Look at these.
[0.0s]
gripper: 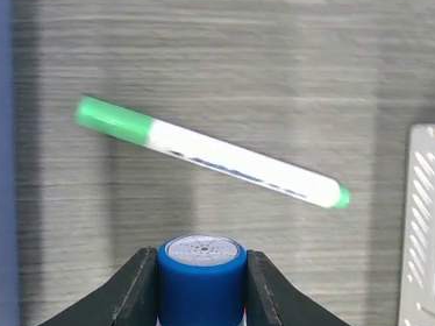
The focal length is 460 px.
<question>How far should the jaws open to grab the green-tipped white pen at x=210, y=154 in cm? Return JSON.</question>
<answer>{"answer_cm": 1.2}</answer>
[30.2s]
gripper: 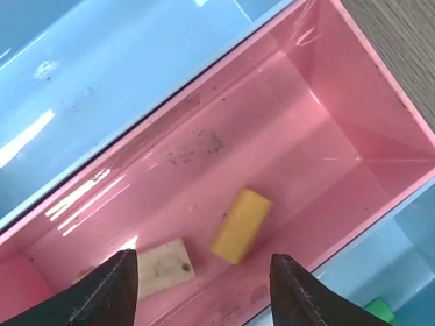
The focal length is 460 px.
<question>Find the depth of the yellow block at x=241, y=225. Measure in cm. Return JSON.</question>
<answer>{"answer_cm": 19.6}</answer>
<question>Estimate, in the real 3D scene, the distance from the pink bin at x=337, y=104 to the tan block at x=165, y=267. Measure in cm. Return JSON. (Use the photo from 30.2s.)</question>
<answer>{"answer_cm": 10.6}</answer>
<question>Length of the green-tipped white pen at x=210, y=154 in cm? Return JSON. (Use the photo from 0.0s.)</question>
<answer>{"answer_cm": 12.5}</answer>
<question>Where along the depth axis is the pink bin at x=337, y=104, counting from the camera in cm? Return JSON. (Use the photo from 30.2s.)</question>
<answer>{"answer_cm": 19.9}</answer>
